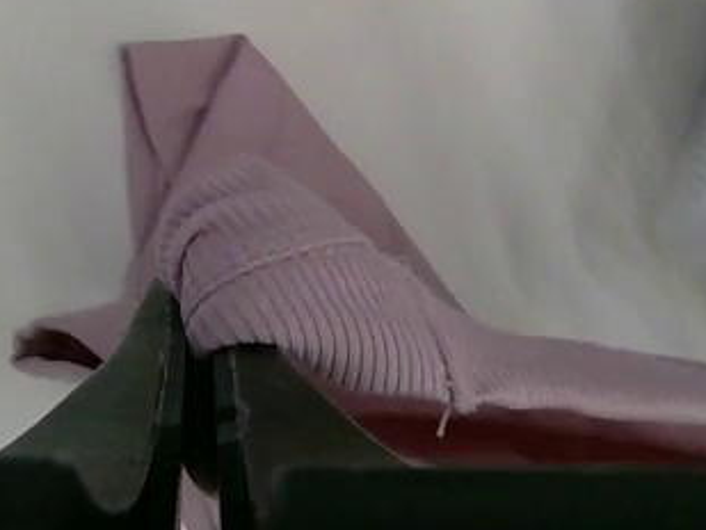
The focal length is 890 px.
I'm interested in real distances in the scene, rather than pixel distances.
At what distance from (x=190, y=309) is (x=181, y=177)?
319 mm

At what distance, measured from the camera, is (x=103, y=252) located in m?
0.418

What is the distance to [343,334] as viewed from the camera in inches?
4.81

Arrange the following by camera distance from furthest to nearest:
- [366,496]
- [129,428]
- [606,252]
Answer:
[606,252] > [129,428] > [366,496]

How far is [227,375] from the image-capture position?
0.099m

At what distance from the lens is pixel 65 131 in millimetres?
418

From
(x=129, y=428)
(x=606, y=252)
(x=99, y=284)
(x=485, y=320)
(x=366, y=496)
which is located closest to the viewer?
(x=366, y=496)

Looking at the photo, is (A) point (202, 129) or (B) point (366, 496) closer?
(B) point (366, 496)

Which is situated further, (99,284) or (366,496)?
(99,284)

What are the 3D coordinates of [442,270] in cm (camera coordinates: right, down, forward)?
(4.6, 0.2, 49.3)

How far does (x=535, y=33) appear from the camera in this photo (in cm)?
54.8

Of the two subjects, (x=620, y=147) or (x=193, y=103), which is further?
(x=620, y=147)

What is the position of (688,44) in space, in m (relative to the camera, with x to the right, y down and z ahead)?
(0.215, -0.143, 0.598)

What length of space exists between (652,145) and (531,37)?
100 millimetres

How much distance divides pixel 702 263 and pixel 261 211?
436 millimetres

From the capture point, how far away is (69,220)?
0.413m

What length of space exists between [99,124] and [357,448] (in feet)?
1.367

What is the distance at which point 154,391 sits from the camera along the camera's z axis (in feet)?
0.300

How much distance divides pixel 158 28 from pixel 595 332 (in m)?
0.295

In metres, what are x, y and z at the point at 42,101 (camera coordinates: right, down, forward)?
(-0.152, -0.079, 0.415)

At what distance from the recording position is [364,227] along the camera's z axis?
18.62 inches

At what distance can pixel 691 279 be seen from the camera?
0.561m

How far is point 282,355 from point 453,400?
0.037 metres
